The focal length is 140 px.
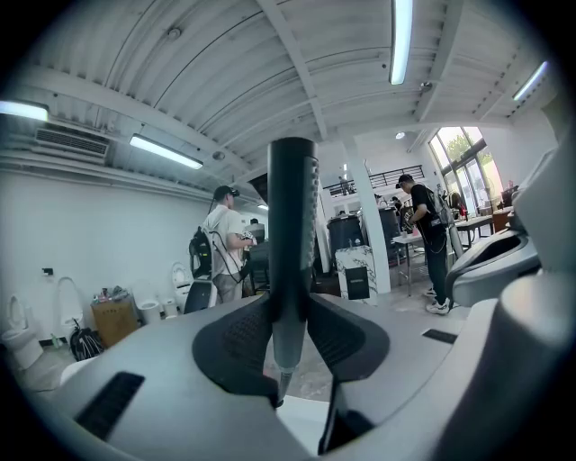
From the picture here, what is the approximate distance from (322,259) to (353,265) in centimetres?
104.1

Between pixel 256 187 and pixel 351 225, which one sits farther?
pixel 256 187

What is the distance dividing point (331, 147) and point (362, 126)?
2.839 feet

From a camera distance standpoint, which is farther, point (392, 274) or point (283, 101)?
point (392, 274)

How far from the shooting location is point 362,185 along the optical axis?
242.2 cm

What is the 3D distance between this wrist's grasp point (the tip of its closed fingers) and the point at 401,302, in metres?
2.584

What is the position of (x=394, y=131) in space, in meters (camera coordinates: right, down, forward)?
(2.391, -2.184, 2.283)

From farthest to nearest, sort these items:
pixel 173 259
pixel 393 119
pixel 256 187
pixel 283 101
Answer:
pixel 256 187 > pixel 173 259 > pixel 393 119 > pixel 283 101

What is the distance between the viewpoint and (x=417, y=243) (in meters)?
1.984

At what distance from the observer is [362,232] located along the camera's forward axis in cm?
281.1

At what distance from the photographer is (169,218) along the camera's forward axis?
2.926 metres

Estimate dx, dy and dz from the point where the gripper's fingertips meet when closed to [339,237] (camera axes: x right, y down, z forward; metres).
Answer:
(1.046, 0.186, 2.696)

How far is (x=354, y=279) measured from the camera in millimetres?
1900

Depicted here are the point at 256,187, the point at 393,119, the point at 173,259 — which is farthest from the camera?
the point at 256,187

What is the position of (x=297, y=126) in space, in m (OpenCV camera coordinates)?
(0.150, -2.108, 2.507)

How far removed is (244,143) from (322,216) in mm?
2663

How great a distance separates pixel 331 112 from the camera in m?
2.191

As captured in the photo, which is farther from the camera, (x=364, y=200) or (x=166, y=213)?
(x=166, y=213)

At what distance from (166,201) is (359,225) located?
4.900 meters

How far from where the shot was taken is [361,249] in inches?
74.58

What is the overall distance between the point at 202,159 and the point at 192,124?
1.053 metres

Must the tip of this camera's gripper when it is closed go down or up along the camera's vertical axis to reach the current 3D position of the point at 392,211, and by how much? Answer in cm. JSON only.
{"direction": "up", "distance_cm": 37.7}

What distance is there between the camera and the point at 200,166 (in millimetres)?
2384

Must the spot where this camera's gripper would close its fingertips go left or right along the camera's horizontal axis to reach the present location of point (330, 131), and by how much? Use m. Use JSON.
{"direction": "right", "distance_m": 0.927}

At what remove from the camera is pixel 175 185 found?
2740mm

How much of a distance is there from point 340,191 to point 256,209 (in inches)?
169.76

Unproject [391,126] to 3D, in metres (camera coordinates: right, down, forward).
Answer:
(2.243, -2.223, 2.213)
